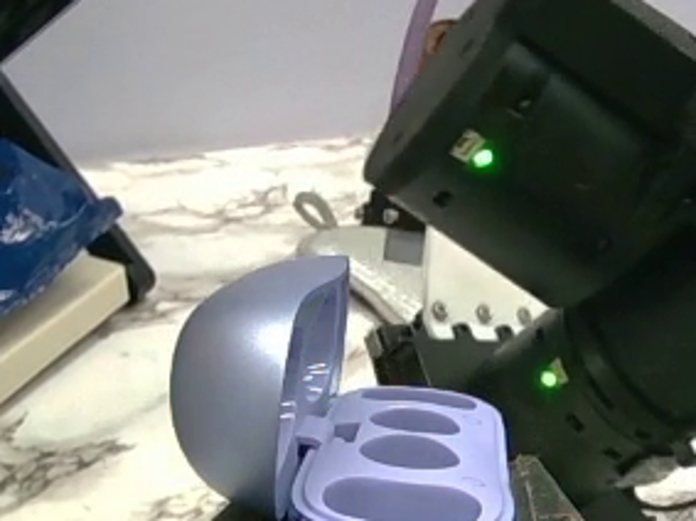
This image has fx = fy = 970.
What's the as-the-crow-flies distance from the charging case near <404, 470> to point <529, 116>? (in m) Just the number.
0.113
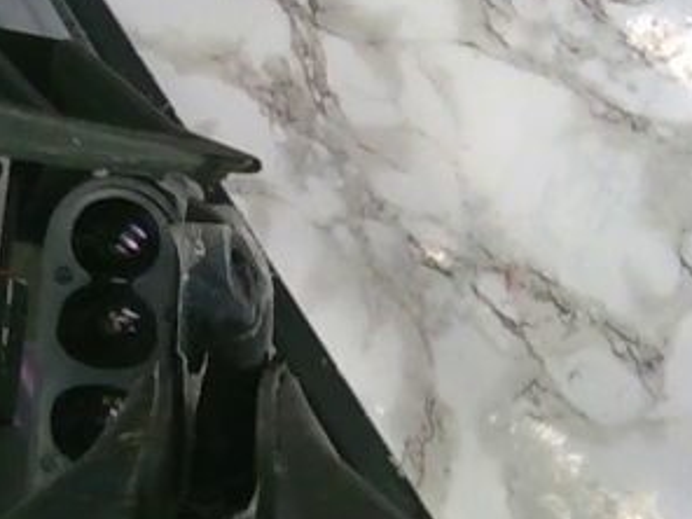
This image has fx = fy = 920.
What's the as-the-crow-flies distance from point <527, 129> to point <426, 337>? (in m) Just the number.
0.101
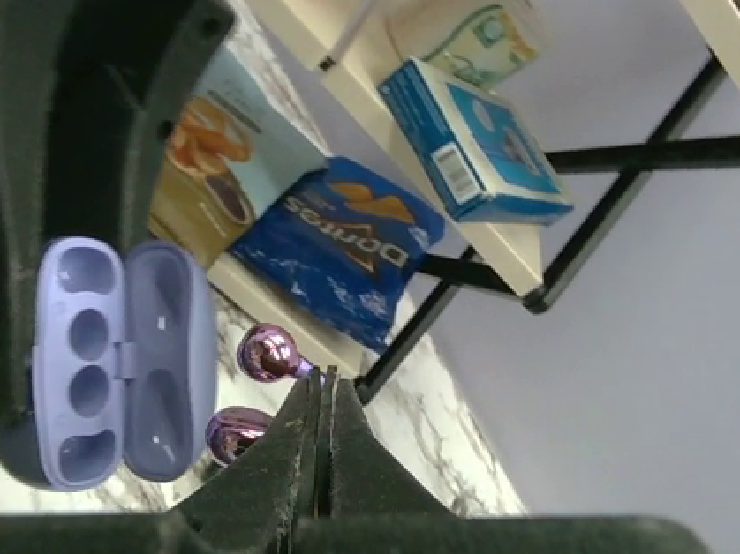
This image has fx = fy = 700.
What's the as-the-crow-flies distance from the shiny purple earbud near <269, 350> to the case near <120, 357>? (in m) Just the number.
0.058
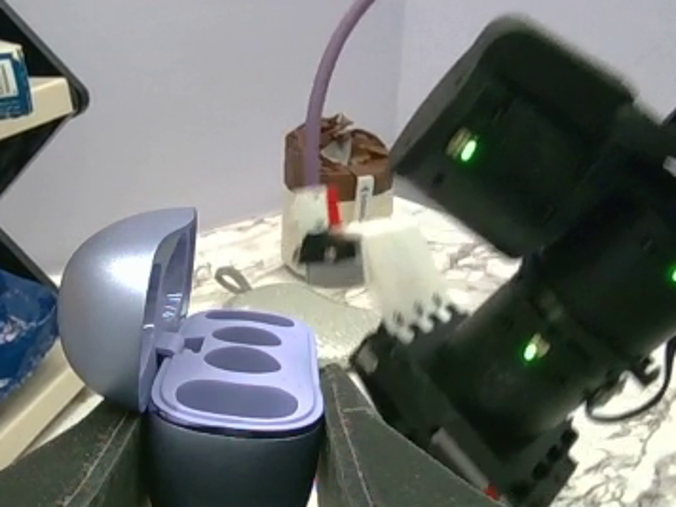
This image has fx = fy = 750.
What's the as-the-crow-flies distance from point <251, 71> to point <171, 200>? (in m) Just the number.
0.171
